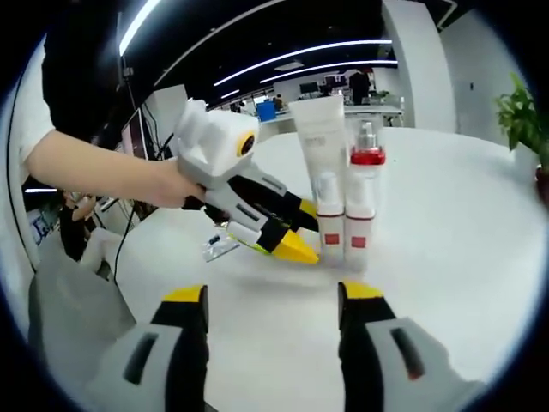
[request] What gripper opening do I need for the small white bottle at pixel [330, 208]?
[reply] 25mm
